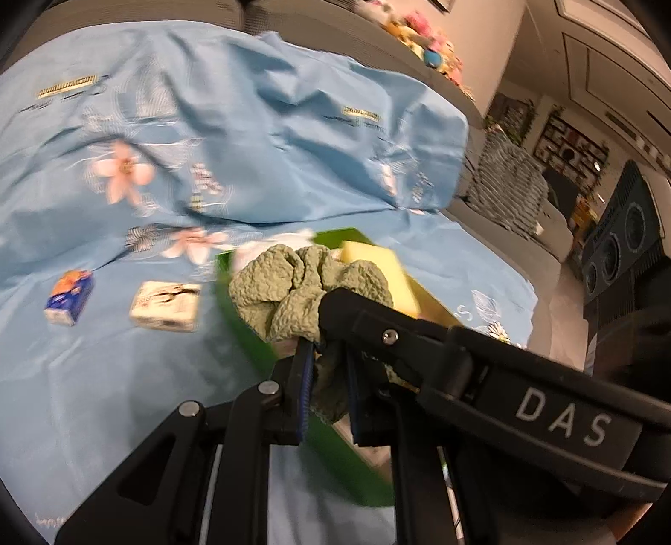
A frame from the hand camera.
Camera-to-striped cushion located at (x=509, y=186) range in mm? Use a full sentence.
The striped cushion located at (x=509, y=186) has a depth from the camera of 993 millimeters.
Camera-to-pale blue floral sheet located at (x=257, y=134) range in mm? Use a full sentence.
The pale blue floral sheet located at (x=257, y=134) has a depth from the camera of 337 millimeters.
Camera-to-point (x=262, y=230) range in mm? Use a full sentence.
Point (x=262, y=230) has a depth from the camera of 431 millimeters.
Camera-to-point (x=302, y=178) range in mm? Use a full sentence.
Point (x=302, y=178) has a depth from the camera of 471 millimeters.
Camera-to-point (x=399, y=236) range in mm? Use a full sentence.
Point (x=399, y=236) has a depth from the camera of 537 millimeters.
Camera-to-point (x=224, y=420) range in mm? Use a full sentence.
Point (x=224, y=420) has a depth from the camera of 63 millimeters.
